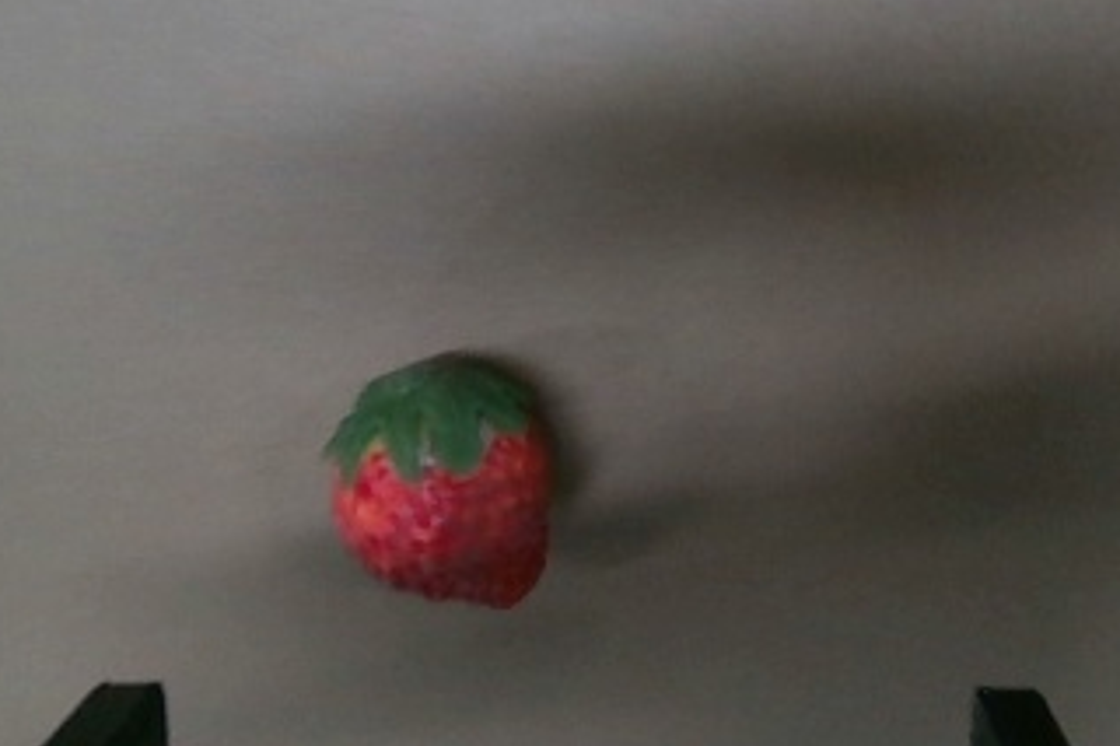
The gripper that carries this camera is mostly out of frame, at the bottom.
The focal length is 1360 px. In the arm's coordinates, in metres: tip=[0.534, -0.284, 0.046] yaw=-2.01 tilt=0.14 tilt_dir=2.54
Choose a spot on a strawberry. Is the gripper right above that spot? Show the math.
Strawberry: pixel (442, 453)
Where the gripper would land: (600, 525)
Gap right in the image ~ -0.021 m
Gap up in the image ~ 0.020 m
Image right, in the arm's axes = (cos(yaw), sin(yaw)) = (cos(-2.01), sin(-2.01)) = (-0.425, -0.905)
Image up, in the arm's axes = (-sin(yaw), cos(yaw)) = (0.905, -0.425)
Move = gap right * image right + gap up * image up = -0.021 * (-0.425, -0.905) + 0.020 * (0.905, -0.425) = (0.027, 0.011) m
Target = tip + move = (0.534, -0.284) + (0.027, 0.011) = (0.561, -0.273) m
Length of the move = sqrt(0.027**2 + 0.011**2) = 0.029 m
Lined up (within 0.02 m)? 0.029 >= 0.02, so no
